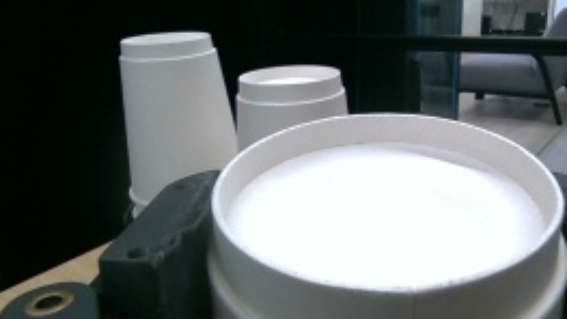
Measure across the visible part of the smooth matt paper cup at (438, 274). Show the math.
True size ≈ 6.0 cm
Edges: (210, 274), (565, 274)
Size in pixels = 565 - 210 = 355 px
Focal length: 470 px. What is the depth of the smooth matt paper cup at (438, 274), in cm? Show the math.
Depth = focal length * true size / size in pixels = 470 * 6.0 / 355 = 7.9 cm
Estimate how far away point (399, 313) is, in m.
0.062
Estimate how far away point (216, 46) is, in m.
1.441
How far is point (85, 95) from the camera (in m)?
1.152
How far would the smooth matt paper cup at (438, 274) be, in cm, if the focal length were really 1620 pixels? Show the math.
Depth = focal length * true size / size in pixels = 1620 * 6.0 / 355 = 27.4 cm
